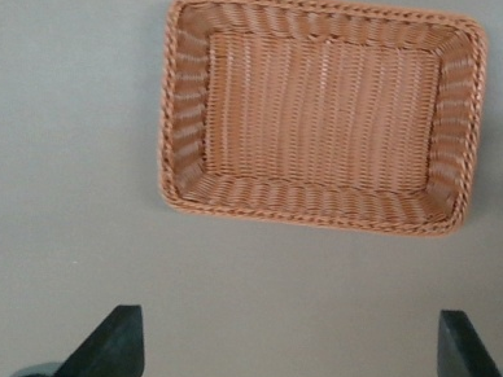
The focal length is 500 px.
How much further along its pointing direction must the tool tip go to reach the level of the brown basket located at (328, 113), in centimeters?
44.4

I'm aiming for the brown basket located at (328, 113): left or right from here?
right

